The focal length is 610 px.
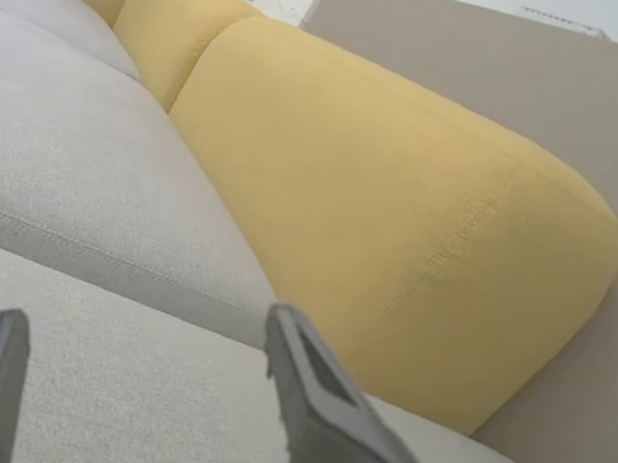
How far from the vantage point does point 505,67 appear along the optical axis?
1.295 metres

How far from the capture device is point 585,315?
91.2cm

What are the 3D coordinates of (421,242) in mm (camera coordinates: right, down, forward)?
(131, 14, 799)

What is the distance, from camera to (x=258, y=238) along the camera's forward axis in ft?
3.456

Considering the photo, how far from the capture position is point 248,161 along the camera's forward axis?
1.204 m

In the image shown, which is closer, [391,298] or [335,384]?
[335,384]

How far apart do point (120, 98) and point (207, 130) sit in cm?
23.5

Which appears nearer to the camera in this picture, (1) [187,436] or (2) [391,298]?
(1) [187,436]

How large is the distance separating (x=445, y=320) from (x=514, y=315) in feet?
0.311

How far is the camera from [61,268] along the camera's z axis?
622 mm

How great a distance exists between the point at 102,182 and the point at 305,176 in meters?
0.381

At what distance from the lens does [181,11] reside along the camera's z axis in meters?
1.923

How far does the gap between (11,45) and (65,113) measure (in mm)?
338

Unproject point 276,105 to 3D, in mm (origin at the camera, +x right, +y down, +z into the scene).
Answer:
(-64, -241, 1206)

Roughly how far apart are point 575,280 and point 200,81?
1.051m

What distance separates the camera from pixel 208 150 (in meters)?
1.367

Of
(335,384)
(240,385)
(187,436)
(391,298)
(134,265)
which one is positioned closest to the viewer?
(335,384)

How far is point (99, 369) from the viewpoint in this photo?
38.0 centimetres

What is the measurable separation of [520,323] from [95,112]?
0.719 m

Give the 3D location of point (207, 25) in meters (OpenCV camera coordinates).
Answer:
(-0.283, -0.582, 1.728)

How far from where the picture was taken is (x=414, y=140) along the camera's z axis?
2.952 feet

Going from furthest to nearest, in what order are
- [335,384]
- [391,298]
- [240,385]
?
1. [391,298]
2. [240,385]
3. [335,384]
